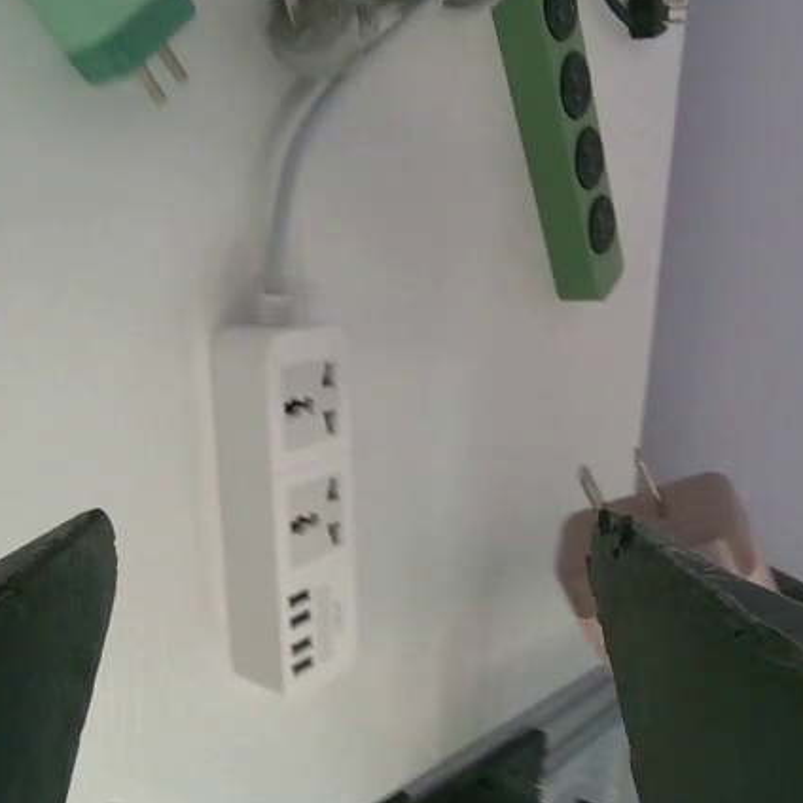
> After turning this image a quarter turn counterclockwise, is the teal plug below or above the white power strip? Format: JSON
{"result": "below"}
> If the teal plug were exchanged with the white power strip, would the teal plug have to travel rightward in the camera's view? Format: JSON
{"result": "yes"}
